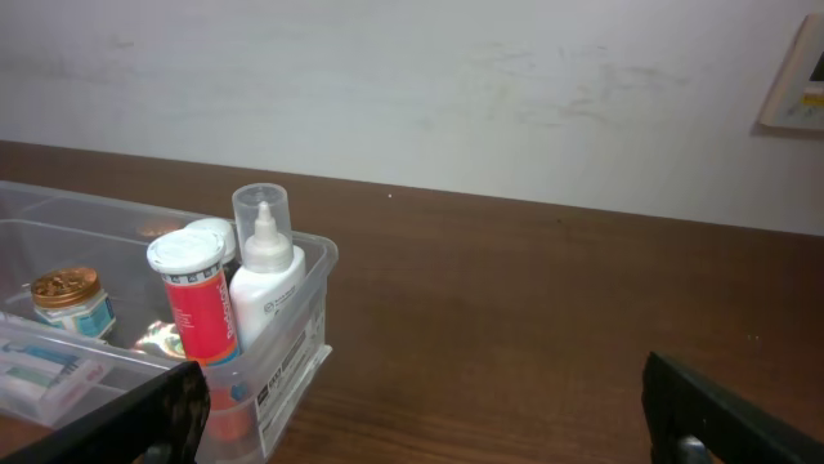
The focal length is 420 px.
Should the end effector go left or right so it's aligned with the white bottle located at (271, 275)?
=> left
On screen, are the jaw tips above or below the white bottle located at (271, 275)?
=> below
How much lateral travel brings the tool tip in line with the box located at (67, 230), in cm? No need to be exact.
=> 28 to the left
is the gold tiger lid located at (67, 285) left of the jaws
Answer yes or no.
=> yes
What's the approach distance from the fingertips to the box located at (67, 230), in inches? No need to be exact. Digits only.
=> 9
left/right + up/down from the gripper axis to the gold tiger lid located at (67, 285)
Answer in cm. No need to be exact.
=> 25 to the left and 9 down
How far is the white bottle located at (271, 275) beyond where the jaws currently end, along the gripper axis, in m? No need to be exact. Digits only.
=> 0.15
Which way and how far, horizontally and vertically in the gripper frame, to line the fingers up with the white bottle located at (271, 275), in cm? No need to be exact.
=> 8 to the left and 6 down
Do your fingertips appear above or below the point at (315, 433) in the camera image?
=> above
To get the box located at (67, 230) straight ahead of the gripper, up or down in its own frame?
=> down
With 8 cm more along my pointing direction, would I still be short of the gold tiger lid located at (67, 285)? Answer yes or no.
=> yes
